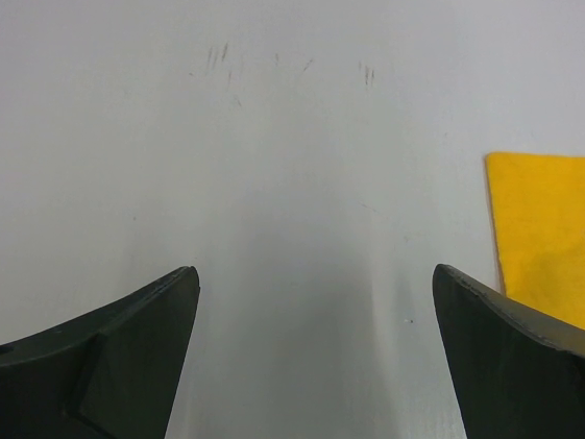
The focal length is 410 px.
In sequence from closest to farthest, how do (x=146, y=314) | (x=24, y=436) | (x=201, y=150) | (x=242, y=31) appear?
(x=24, y=436) < (x=146, y=314) < (x=201, y=150) < (x=242, y=31)

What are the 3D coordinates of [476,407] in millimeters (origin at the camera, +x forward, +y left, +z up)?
(106, -50, -51)

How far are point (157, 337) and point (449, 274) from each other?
91 millimetres

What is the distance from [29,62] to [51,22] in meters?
0.034

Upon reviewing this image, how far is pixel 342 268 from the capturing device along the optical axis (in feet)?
0.634

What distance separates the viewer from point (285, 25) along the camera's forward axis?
0.862 ft

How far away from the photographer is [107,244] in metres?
0.200

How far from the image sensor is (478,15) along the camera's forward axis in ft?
0.875

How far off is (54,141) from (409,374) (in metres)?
0.218

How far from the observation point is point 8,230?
8.03 inches

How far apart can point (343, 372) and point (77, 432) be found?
0.384 feet

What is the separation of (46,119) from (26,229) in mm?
68

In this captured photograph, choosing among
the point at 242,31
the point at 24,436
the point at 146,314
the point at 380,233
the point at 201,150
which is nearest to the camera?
the point at 24,436

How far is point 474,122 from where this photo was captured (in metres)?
0.229

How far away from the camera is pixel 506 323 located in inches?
3.50

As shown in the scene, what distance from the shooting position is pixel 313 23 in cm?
26.4

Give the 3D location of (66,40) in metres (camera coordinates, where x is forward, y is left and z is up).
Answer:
(0.259, 0.141, 0.112)

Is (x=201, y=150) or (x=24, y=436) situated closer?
(x=24, y=436)

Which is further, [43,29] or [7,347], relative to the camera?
[43,29]

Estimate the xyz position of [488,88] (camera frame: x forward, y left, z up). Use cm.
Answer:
(24.0, -11.8, 7.9)

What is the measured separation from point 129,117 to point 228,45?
7.6 centimetres

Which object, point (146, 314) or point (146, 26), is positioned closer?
point (146, 314)

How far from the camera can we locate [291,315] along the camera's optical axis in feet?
0.604
